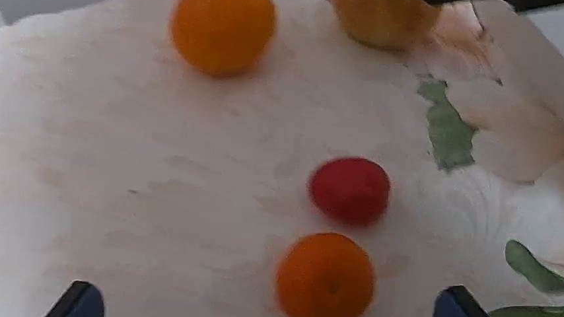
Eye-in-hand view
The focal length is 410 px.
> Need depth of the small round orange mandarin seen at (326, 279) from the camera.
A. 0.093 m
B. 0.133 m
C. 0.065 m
B. 0.133 m
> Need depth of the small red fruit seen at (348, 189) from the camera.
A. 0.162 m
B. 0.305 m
A. 0.162 m
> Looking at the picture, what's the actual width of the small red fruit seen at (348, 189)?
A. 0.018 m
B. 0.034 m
B. 0.034 m
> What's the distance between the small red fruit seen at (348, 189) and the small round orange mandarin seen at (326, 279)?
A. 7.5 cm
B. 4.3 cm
B. 4.3 cm
